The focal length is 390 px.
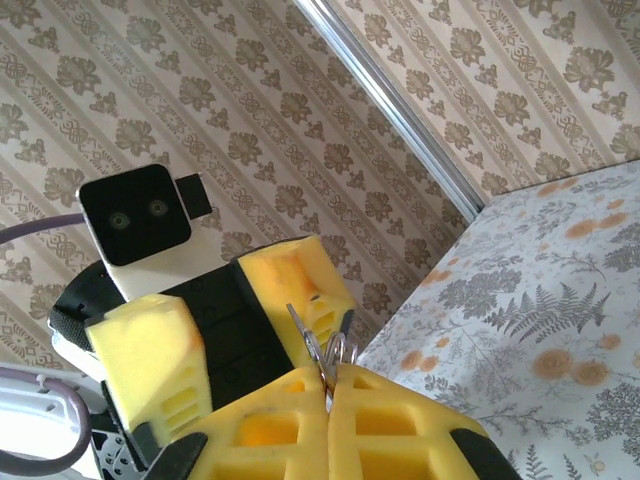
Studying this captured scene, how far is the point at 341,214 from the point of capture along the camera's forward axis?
81.9 cm

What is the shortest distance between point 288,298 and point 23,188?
69.1cm

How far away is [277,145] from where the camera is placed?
30.96 inches

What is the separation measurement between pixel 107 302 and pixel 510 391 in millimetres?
395

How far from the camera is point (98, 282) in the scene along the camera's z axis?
0.238m

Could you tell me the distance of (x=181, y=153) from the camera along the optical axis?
2.369 feet

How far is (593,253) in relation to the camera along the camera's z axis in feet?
1.609

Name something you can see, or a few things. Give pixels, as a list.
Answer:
- thin silvery key (315,347)

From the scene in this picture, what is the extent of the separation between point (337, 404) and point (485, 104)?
770 mm

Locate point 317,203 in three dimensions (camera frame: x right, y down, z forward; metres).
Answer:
(-0.011, -0.074, 0.804)

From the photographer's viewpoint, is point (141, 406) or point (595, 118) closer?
point (141, 406)

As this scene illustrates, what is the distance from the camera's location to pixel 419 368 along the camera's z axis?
0.556m

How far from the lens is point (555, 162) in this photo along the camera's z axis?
69.9 centimetres

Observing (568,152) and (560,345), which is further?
(568,152)

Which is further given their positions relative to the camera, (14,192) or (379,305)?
(379,305)

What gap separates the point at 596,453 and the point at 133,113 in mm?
791

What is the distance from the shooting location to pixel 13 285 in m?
0.612

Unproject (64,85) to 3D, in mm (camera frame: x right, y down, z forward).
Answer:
(-445, -266, 665)
